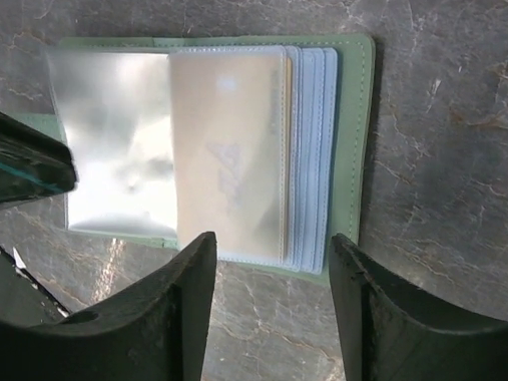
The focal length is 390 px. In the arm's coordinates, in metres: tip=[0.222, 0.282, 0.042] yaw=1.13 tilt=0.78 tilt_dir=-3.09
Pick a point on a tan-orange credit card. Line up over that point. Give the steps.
Tan-orange credit card: pixel (230, 91)
Going straight down, the gripper lands at: (291, 228)
Gap right in the image ≈ -0.026 m
Gap up in the image ≈ 0.057 m
Image right, in the arm's axes = (cos(yaw), sin(yaw)) = (cos(1.13), sin(1.13)) = (0.427, 0.904)
Image up, in the arm's axes = (-sin(yaw), cos(yaw)) = (-0.904, 0.427)
Move = gap right × image right + gap up × image up = -0.026 × (0.427, 0.904) + 0.057 × (-0.904, 0.427) = (-0.063, 0.001) m
New position = tip + move = (0.222, 0.282) + (-0.063, 0.001) = (0.159, 0.283) m
Length of the move = √((-0.063)² + 0.001²) = 0.063 m
Lined up before the move (within 0.02 m)? 0.063 ≥ 0.02, so no
